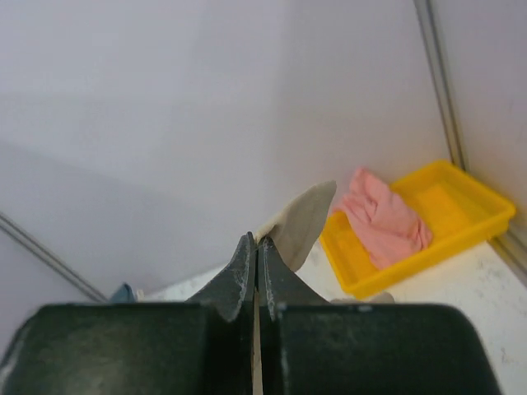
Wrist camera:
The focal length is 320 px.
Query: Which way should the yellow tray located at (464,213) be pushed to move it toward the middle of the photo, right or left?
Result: Left.
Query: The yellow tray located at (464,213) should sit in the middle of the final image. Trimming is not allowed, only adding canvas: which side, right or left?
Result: Right.
